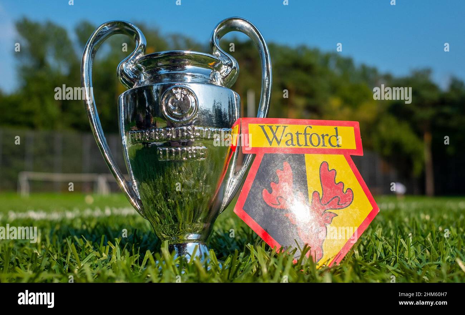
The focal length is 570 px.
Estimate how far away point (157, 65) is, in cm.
32.9
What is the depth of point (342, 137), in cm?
34.8
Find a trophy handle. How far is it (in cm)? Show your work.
Location: (125, 78)
Opposite edges: (108, 22), (142, 216)
Apparent size = sqrt((142 - 108)^2 + (216 - 22)^2) = 197 px
Real size ≈ 11.9 cm
Distance from the camera = focal length * real size / apparent size = 570 * 11.9 / 197 = 34.4 cm
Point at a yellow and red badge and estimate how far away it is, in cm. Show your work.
Location: (305, 186)
Opposite edges: (270, 119), (342, 257)
Apparent size = sqrt((342 - 270)^2 + (257 - 119)^2) = 156 px
Real size ≈ 9.2 cm
Distance from the camera = focal length * real size / apparent size = 570 * 9.2 / 156 = 33.6 cm
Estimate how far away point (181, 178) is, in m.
0.325
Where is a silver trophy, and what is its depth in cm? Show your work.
Location: (177, 130)
Opposite edges: (174, 52), (187, 257)
Apparent size = sqrt((187 - 174)^2 + (257 - 52)^2) = 205 px
Real size ≈ 11.8 cm
Distance from the camera = focal length * real size / apparent size = 570 * 11.8 / 205 = 32.8 cm
